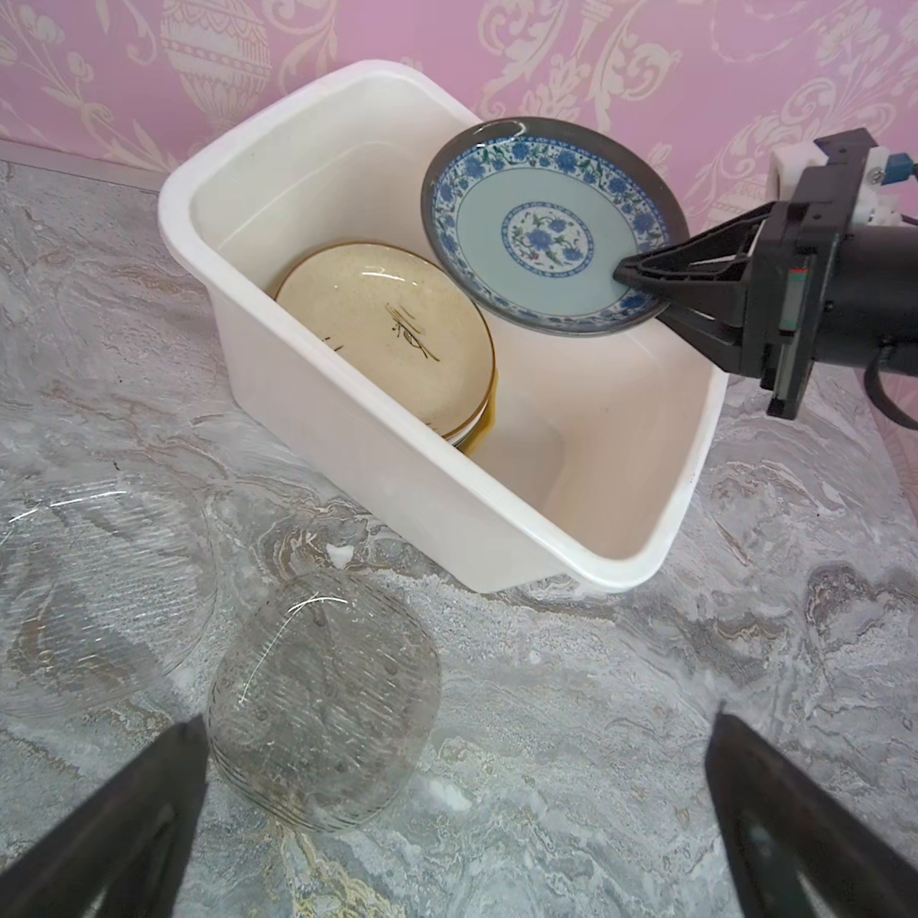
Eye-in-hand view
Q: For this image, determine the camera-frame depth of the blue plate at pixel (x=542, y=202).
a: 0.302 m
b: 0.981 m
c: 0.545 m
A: a: 0.302 m
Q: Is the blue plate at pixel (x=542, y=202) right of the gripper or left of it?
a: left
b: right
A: b: right
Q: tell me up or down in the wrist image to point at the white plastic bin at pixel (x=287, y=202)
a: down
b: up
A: b: up
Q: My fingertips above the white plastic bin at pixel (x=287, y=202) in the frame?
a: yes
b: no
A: b: no
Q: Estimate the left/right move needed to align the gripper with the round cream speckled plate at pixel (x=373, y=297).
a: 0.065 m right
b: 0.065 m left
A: b: 0.065 m left
